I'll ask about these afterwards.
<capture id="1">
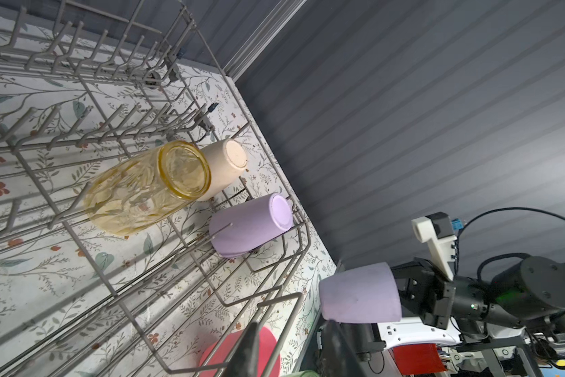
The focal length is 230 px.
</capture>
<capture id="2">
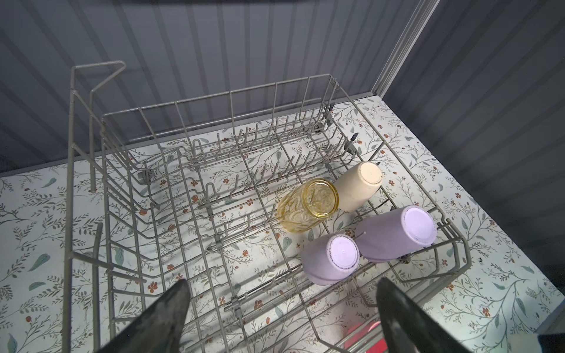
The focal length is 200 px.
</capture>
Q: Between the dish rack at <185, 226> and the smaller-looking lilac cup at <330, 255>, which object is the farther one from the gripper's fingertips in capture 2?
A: dish rack
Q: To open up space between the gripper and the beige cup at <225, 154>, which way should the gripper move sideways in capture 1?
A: right
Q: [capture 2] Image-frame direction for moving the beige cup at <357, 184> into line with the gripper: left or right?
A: left
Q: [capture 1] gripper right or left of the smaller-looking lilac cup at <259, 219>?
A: right
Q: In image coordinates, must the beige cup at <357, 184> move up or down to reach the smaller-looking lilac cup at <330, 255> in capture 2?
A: down
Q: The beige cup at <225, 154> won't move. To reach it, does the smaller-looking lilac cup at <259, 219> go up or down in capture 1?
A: up
